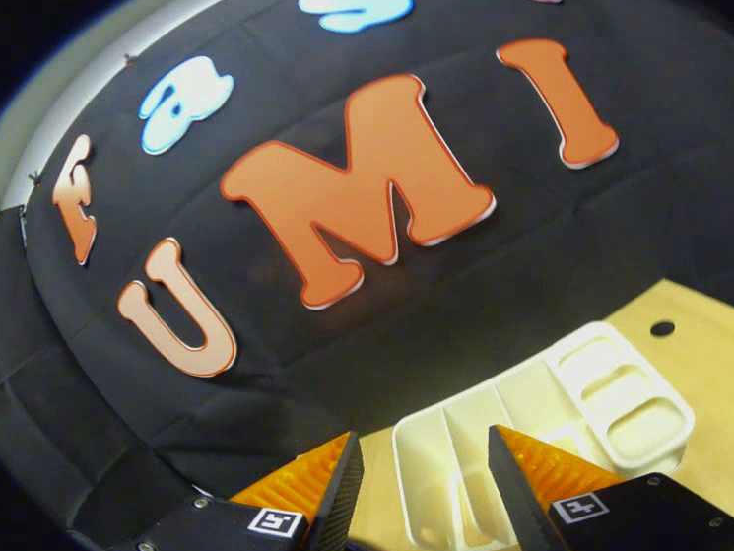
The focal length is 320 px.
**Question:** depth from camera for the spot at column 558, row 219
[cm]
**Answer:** 43.2 centimeters

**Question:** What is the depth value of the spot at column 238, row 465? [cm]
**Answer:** 70.9 centimeters

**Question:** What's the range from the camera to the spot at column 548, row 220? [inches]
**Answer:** 17.1 inches

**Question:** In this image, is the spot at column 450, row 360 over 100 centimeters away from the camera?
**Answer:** no

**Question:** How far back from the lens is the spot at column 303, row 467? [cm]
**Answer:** 10.2 centimeters

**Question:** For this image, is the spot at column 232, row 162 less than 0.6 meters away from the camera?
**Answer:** yes

